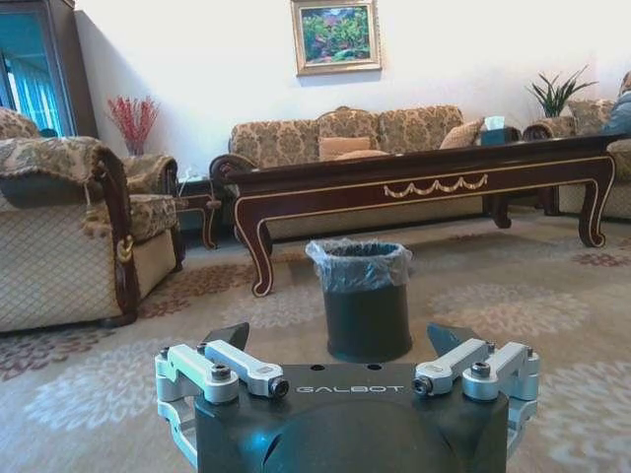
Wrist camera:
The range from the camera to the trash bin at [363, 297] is 3 feet.
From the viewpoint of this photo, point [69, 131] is 10 feet away.
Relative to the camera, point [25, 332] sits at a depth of 5 feet.
